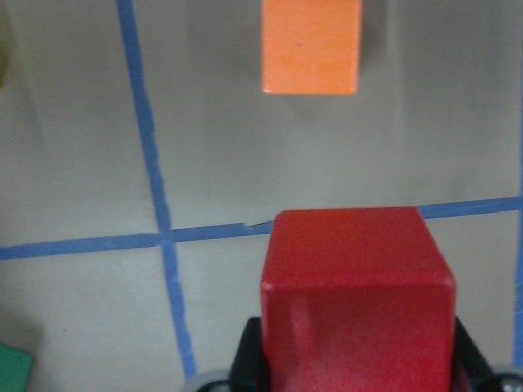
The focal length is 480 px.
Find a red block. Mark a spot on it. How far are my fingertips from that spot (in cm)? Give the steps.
Where the fingertips would meet: at (350, 341), depth ≈ 16.0 cm
Red block: at (358, 287), depth ≈ 12.3 cm
Ahead = object depth - fingertip depth = 12.3 - 16.0 = -3.7 cm
Right of the fingertips ≈ -0.1 cm
Down from the fingertips ≈ -2.7 cm
Total distance = √(ahead² + right² + down²) = √((-3.7)² + (-0.1)² + (-2.7)²) = 4.6 cm
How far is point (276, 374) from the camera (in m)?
0.129
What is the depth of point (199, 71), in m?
0.295
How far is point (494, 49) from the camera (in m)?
0.292
